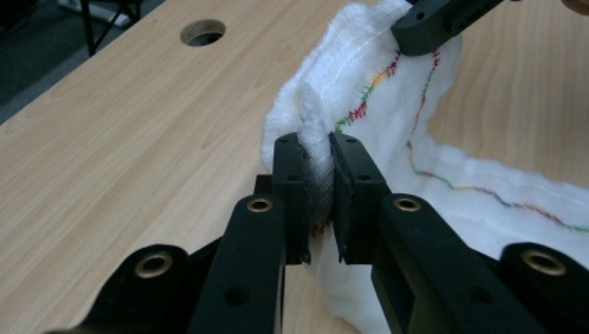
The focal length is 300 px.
Prompt: Next: depth of the spot at pixel (25, 251) minus depth of the spot at pixel (284, 110).
Response: about 3.7 inches

Prompt: Depth reading at the spot at pixel (553, 110)?
Response: about 9.4 inches

Prompt: Can you tell if the spot at pixel (520, 233) is more than 4 inches away from the camera? True or false?
Response: true

Prompt: i need the depth for the spot at pixel (268, 45)
Response: about 12.0 inches

Prompt: Can you estimate how far the spot at pixel (25, 251) is from the spot at pixel (520, 233)?
Response: about 12.5 inches

Prompt: Is the spot at pixel (304, 137) more distant from the camera than 6 inches? True or false?
Response: false

Prompt: From the camera's point of view, is the spot at pixel (300, 152) more than 2 inches away? True or false?
Response: true

Prompt: Any idea how far the spot at pixel (284, 110) is from the spot at pixel (304, 137)?
Response: about 0.6 inches

